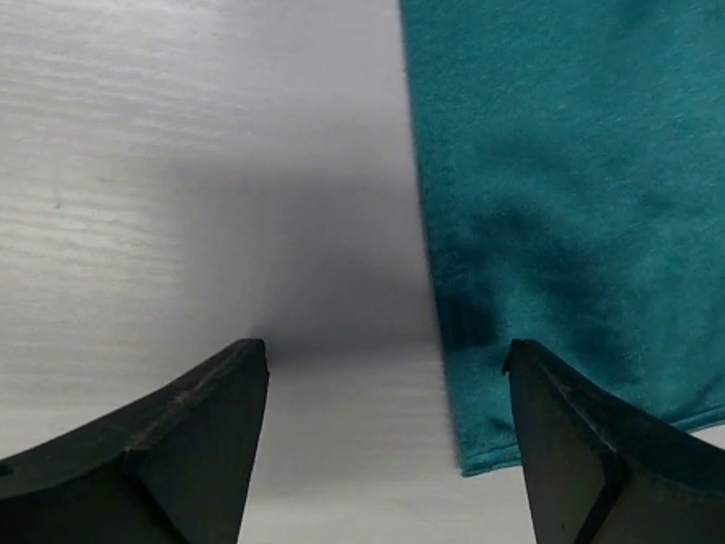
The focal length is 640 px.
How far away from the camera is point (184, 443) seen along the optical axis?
9.8cm

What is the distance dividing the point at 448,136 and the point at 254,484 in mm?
102

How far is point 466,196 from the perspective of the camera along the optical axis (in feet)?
0.47

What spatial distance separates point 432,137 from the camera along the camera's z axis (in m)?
0.14

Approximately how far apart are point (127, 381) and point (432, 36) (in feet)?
0.34

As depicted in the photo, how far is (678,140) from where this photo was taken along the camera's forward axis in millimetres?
141

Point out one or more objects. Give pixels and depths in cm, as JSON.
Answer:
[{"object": "napkin", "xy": [652, 160], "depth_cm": 14.2}]

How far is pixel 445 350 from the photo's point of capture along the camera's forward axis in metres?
0.16

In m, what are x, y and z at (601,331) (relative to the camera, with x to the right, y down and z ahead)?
(0.063, 0.016, 0.162)

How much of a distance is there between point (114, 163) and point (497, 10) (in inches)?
3.27

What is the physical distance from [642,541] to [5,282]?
0.13 metres

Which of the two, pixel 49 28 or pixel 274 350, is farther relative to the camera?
pixel 274 350

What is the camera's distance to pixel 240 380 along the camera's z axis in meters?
0.13

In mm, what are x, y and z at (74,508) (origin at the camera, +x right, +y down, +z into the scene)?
(-30, 25, 68)

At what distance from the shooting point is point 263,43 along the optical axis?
0.412 feet

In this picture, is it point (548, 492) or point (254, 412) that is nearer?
point (548, 492)

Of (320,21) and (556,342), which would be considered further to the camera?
(556,342)

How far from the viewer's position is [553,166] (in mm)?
141
